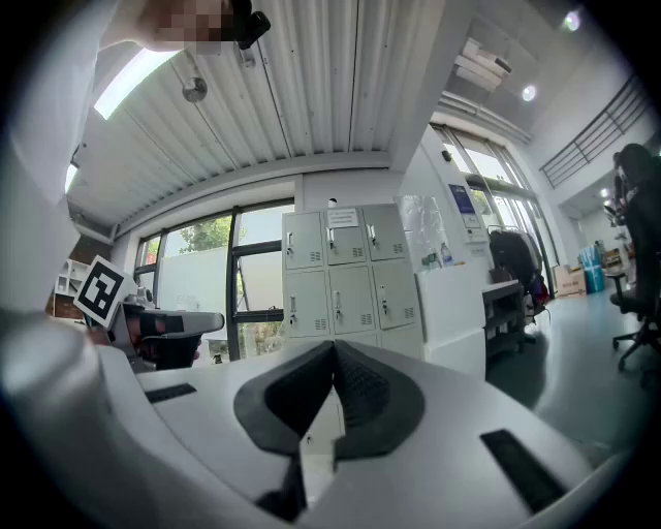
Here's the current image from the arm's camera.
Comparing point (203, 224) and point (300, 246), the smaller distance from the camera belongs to point (300, 246).
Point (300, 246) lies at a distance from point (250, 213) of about 5 feet.
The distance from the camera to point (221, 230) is 7 feet.
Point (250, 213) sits 7 feet from the camera.
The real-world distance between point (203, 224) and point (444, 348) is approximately 11 feet.
